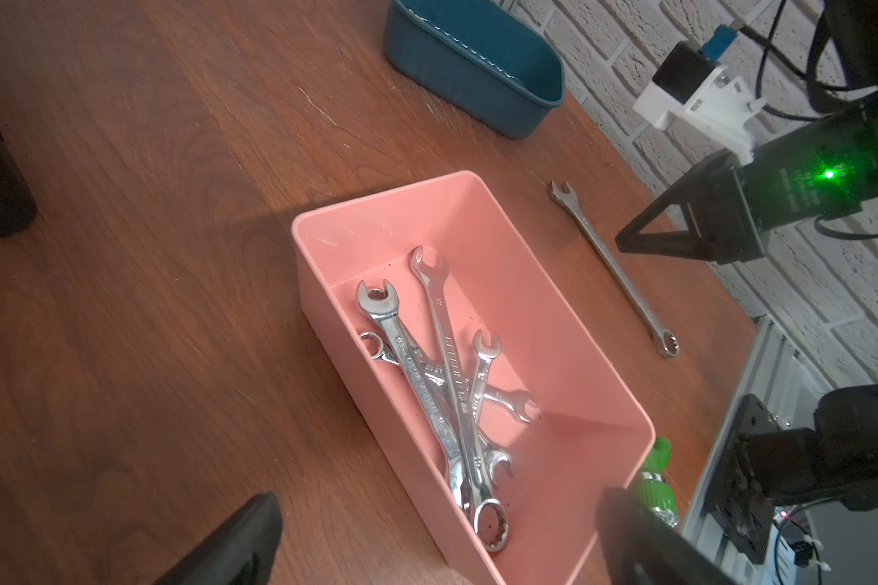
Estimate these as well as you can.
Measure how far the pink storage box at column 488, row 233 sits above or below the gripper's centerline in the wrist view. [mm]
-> up by 8 mm
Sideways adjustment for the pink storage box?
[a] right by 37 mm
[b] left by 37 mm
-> [a] right by 37 mm
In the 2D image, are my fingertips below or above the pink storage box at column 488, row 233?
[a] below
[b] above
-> [a] below
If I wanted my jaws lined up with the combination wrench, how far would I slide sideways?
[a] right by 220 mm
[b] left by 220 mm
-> [a] right by 220 mm
